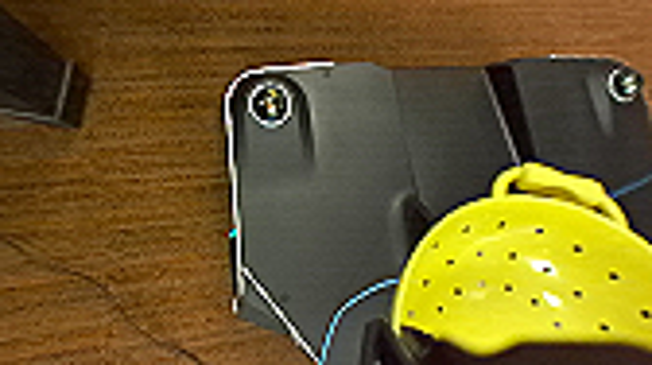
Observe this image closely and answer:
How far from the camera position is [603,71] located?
55.0 centimetres

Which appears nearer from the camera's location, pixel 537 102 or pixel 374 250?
pixel 374 250

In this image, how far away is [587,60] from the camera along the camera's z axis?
0.55m

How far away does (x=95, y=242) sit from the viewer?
65.1 centimetres

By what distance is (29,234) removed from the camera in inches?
25.18

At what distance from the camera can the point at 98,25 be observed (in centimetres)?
70.0

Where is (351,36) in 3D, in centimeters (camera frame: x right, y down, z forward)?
(5.6, -32.4, 78.1)

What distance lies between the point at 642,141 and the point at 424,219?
39.2 cm

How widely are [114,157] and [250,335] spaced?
0.43 metres

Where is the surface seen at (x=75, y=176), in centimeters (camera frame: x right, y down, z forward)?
(-46.8, -1.1, 65.9)

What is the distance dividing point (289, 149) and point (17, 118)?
512 mm

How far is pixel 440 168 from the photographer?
509mm

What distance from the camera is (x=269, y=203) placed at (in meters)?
0.43

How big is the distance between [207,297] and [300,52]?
0.53m

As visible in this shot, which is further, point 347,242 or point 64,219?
point 64,219

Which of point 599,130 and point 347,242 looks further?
point 599,130

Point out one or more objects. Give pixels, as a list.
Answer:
- yellow perforated bowl (529, 273)

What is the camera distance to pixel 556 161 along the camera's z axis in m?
0.51
